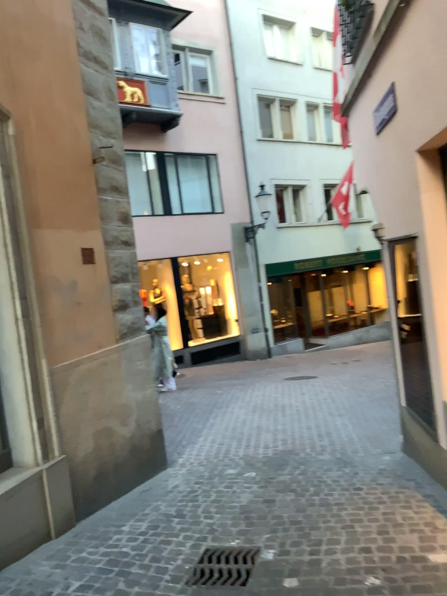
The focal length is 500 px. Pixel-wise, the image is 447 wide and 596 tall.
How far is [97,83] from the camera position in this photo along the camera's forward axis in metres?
4.66

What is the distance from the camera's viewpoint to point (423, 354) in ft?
12.4

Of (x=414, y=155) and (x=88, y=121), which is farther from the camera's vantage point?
(x=88, y=121)

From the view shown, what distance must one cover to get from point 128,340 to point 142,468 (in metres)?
1.22

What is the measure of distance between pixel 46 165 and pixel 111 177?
94cm

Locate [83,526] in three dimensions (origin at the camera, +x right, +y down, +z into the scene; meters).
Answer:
(-1.01, 1.71, 3.65)

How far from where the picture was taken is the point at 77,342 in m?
3.99

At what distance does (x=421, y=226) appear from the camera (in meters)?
3.49

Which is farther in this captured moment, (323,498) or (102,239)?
(102,239)

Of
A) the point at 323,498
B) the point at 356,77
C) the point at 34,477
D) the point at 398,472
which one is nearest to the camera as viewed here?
the point at 34,477

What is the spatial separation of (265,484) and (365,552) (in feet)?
4.66

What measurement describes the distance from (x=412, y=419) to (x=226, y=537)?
192 cm

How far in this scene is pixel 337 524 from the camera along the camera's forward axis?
3330 mm

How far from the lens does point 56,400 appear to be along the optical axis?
3.67 m

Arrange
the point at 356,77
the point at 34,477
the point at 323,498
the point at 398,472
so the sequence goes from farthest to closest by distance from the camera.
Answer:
the point at 356,77 > the point at 398,472 > the point at 323,498 > the point at 34,477

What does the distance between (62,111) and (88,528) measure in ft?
10.6

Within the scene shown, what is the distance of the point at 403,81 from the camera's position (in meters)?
3.52

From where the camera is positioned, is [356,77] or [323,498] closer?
[323,498]

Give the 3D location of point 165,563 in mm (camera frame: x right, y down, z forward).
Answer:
(-347, 1652, 3043)

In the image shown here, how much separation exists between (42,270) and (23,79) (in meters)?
1.40

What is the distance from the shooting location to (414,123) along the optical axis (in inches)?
131

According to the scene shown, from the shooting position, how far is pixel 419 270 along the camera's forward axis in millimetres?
3662

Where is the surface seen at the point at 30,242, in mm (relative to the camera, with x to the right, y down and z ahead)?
(-1364, -350, 3555)
